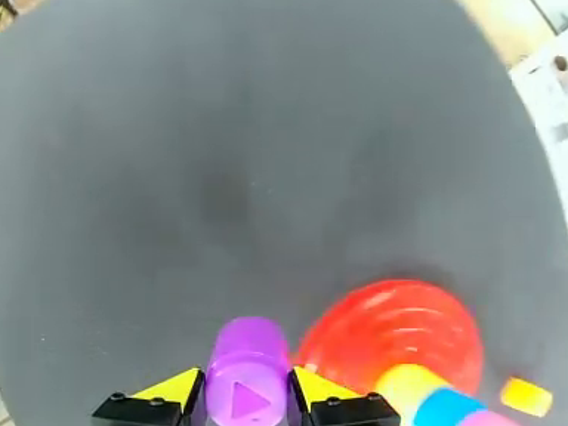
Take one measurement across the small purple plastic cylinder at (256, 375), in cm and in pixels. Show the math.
True size ≈ 2.8 cm
Edges: (206, 375), (286, 375)
Size in the image = 286 − 206 = 80 px
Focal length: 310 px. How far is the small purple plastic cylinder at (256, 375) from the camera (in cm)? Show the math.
Distance = focal length × true size / size in the image = 310 × 2.8 / 80 = 10.8 cm
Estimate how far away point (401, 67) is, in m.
0.230
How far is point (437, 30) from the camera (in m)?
0.235
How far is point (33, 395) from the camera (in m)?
0.209
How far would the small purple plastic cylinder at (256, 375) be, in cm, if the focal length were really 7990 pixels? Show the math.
Distance = focal length × true size / size in the image = 7990 × 2.8 / 80 = 279.6 cm
